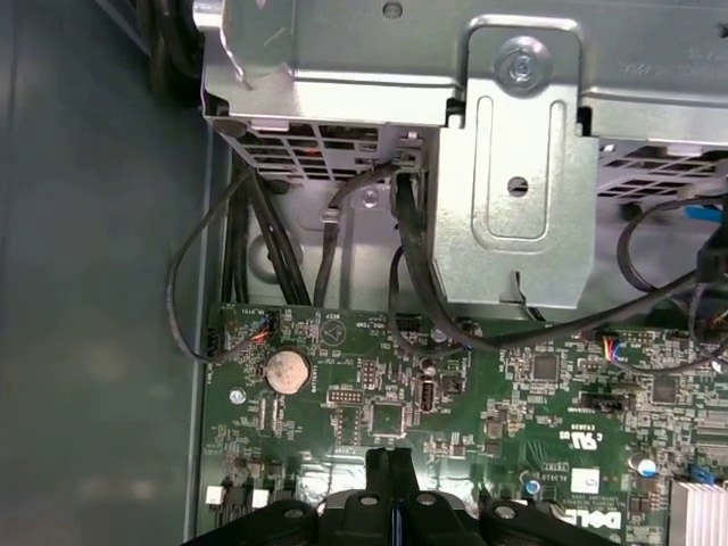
(1) Roughly how far is the point at (513, 411) from the point at (360, 154) in the actual scene? [m] Tell me briefly.
Solution: Estimated: 0.141 m.
(2) Which is farther away in this picture, the point at (360, 154) or the point at (118, 273)? Tell me briefly.
Solution: Looks like the point at (360, 154).
(3) How far is the point at (209, 358) from me, looking through this camera? [m] Tell me briefly.
Solution: Maybe 0.196 m.
(4) the depth at the point at (671, 34)? [m] Tell me briefly.
Solution: Roughly 0.135 m.
(5) The point at (513, 411) — depth? [m] Tell me briefly.
Solution: Looks like 0.217 m.
(6) Estimate, in the real 3D scene, the distance from the point at (329, 396) to the point at (671, 34). [m] Tell me briefly.
Solution: It's about 0.189 m.
(7) With the point at (598, 71) as zero, what's the depth of the point at (329, 396)? [m] Tell me briefly.
Solution: Approximately 0.082 m.
